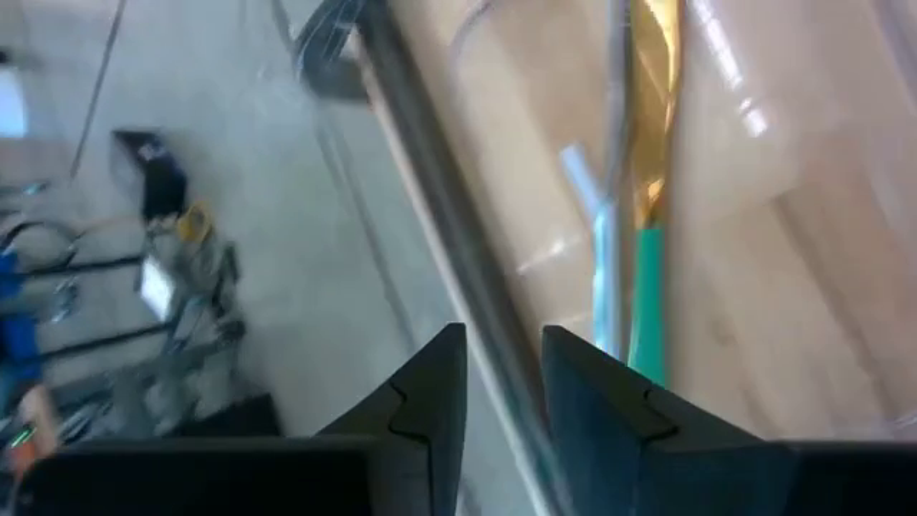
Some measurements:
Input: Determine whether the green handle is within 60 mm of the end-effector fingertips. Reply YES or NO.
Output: NO
